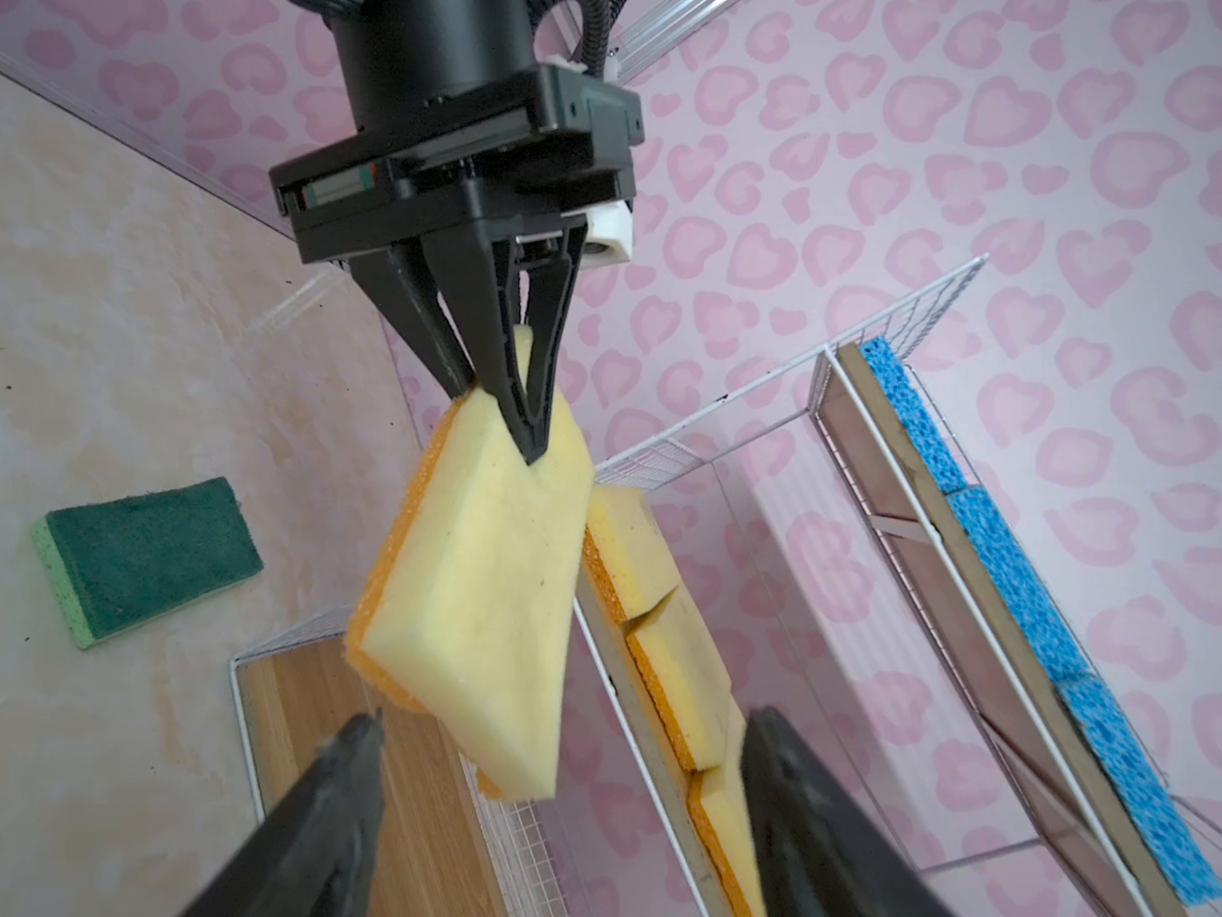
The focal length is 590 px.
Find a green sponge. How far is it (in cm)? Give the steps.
Position in the image: (139, 553)
Opposite edges: (126, 498), (171, 609)
Apparent size = √((171 − 126)² + (609 − 498)²) = 120 px
True size ≈ 6.8 cm
Distance = focal length × true size ÷ apparent size = 590 × 6.8 ÷ 120 = 33.4 cm
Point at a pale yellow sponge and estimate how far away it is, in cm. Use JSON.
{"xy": [674, 652], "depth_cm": 30.9}
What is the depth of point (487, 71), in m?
0.16
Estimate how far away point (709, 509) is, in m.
0.63
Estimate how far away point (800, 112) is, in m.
0.67
